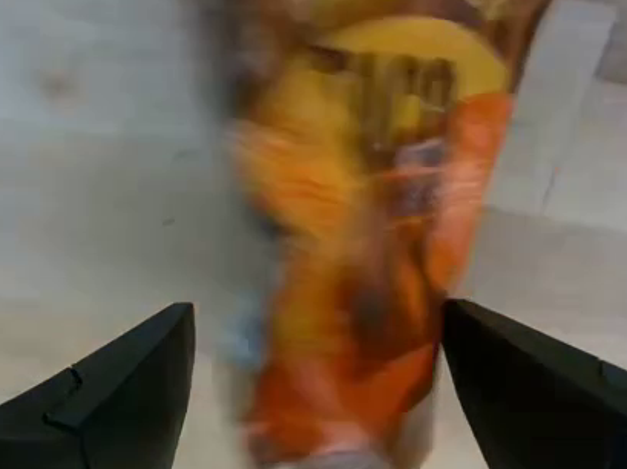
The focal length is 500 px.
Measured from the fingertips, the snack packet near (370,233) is 1.1 in away.
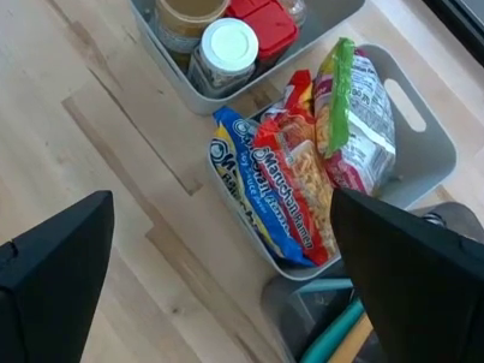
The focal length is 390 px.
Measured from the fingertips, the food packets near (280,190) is 7.5 in away.
